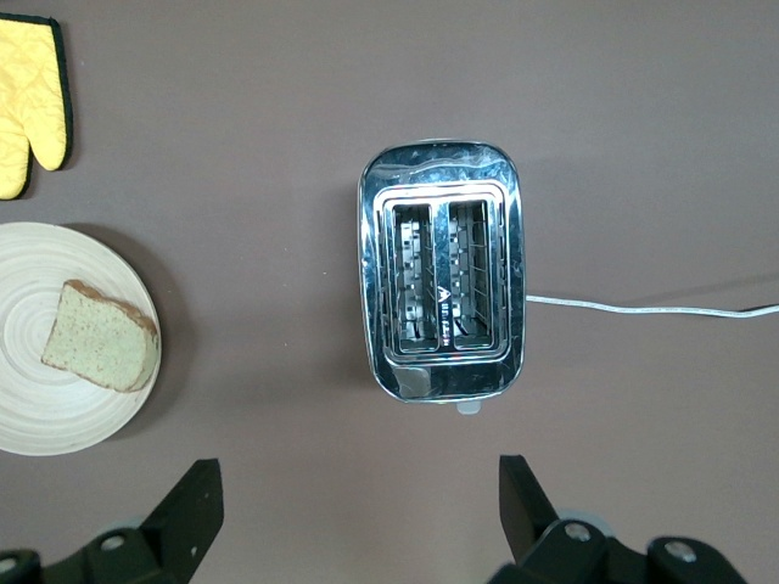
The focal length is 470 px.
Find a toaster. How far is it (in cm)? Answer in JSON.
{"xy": [446, 285], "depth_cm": 44.6}
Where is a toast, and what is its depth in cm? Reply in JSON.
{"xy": [104, 337], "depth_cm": 59.1}
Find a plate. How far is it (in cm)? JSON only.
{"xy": [31, 420], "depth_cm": 63.1}
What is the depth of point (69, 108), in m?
0.593
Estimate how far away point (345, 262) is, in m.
0.622
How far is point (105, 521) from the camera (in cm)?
67.4
